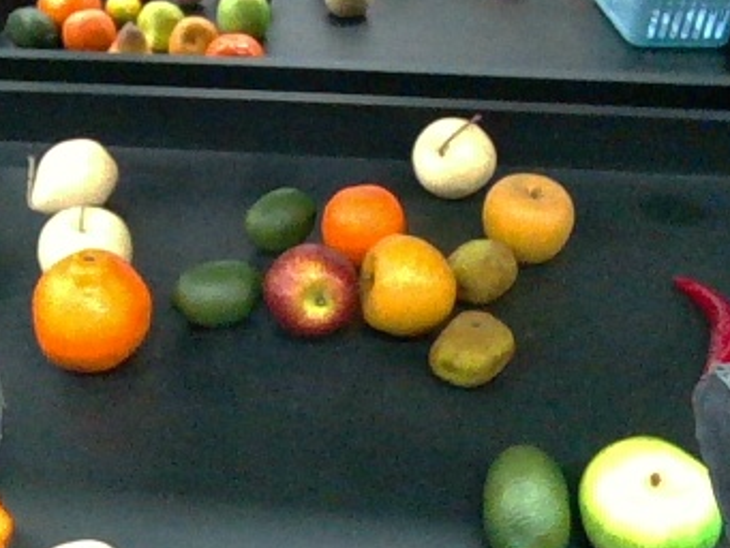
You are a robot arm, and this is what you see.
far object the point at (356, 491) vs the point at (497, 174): the point at (497, 174)
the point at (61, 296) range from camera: 65.0 centimeters
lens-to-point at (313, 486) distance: 61.7 centimeters
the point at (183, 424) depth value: 65.7 centimeters
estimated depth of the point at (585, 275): 84.2 centimeters
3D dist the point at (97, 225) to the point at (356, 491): 33.5 centimeters
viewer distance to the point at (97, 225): 75.4 centimeters
